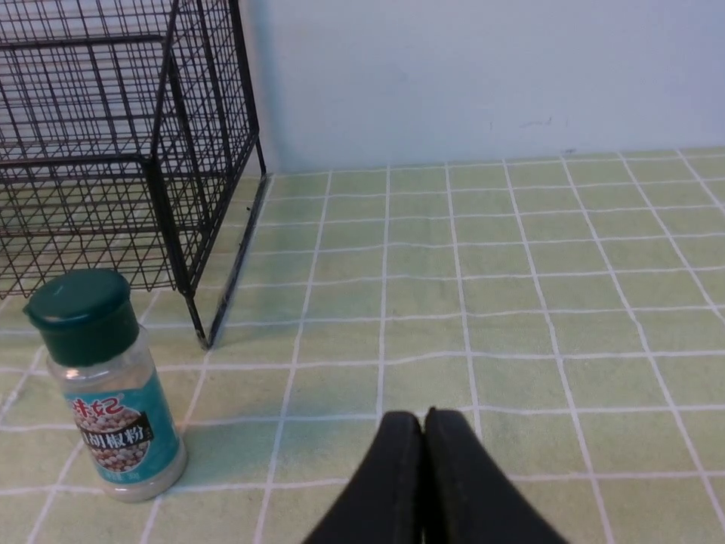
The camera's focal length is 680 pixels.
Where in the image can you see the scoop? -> I can't answer that: there isn't a scoop in the photo.
How far is the jar at (110, 393) away from the surface at (667, 112)? A rough figure will do. -> Approximately 477mm.
